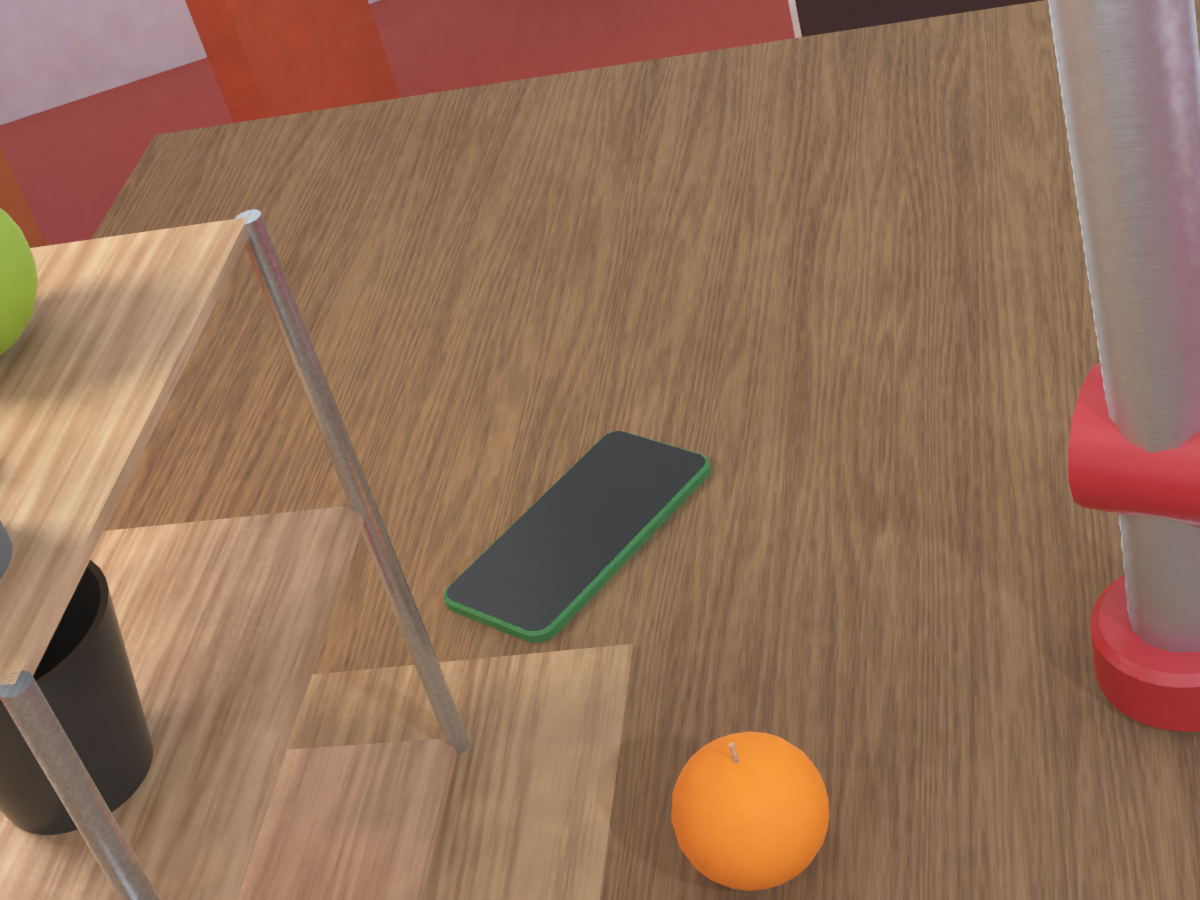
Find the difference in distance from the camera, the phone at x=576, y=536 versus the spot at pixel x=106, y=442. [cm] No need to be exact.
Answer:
38
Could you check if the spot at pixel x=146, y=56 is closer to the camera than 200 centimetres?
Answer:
no
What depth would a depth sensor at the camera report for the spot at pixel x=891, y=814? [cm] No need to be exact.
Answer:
84
